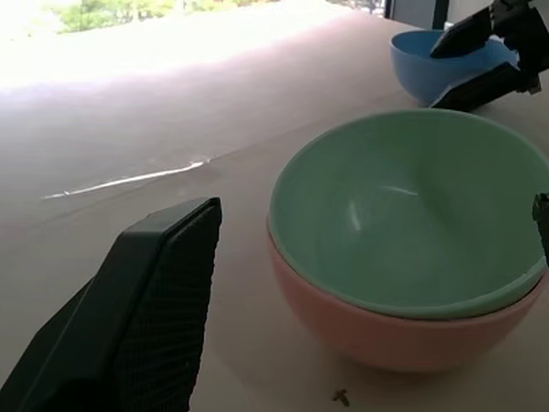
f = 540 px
- pixel (x=474, y=71) distance from viewpoint: 42.4 centimetres
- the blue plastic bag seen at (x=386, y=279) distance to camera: Not in view
- pixel (x=178, y=118) distance from lens: 45.8 centimetres
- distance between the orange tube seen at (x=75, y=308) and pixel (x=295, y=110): Not in this picture
